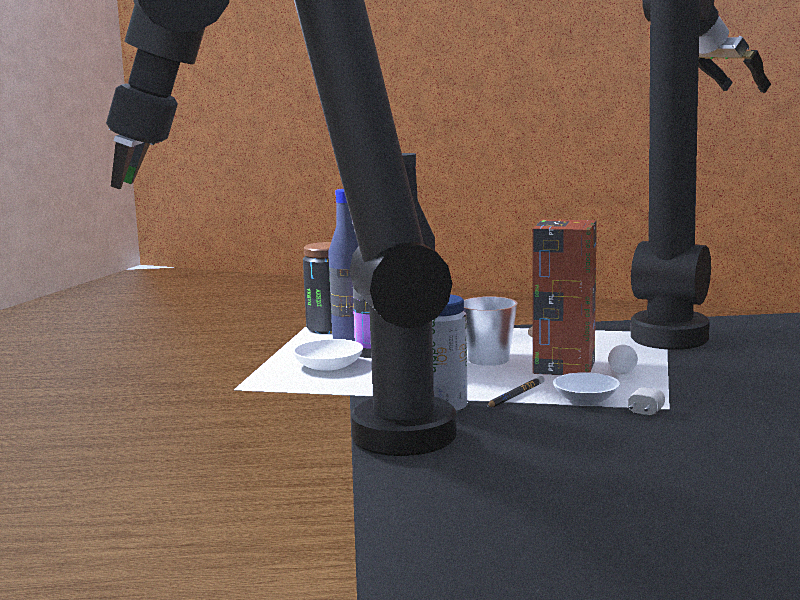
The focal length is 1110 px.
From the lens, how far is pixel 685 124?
5.070 ft

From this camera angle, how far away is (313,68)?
117.0cm

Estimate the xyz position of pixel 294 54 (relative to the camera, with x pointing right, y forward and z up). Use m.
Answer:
(-0.524, 5.485, 1.218)

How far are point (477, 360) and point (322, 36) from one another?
1.920 ft

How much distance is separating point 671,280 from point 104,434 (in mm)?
2425

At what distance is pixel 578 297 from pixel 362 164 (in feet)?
1.41

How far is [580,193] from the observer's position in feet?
16.54

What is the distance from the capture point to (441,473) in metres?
1.19

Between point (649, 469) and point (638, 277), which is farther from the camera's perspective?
point (638, 277)

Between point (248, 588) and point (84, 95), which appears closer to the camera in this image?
point (248, 588)

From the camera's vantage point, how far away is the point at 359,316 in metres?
1.61

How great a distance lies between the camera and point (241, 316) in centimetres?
499.1

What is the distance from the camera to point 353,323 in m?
1.69

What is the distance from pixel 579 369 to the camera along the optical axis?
4.919ft

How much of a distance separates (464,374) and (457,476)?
21.0 cm

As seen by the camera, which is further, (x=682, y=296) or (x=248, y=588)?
(x=248, y=588)

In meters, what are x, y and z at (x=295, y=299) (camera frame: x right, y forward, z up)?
(-0.499, 5.276, 0.002)
